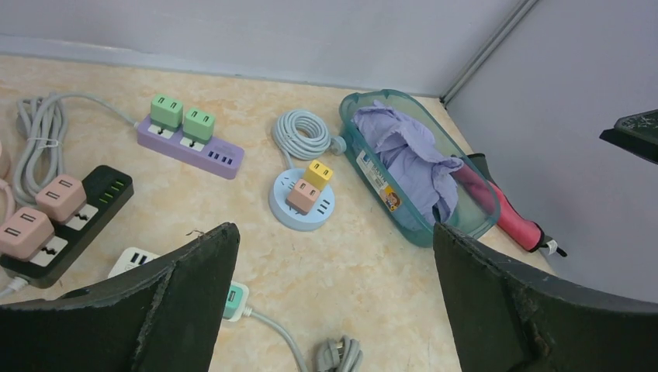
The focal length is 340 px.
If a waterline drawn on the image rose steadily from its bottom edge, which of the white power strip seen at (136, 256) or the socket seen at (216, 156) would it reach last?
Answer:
The socket
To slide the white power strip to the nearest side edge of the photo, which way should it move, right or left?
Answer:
Left
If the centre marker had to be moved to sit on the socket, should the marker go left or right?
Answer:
Left
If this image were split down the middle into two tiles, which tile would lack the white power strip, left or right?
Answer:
Right
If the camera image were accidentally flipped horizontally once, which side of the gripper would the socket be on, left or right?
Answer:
Right
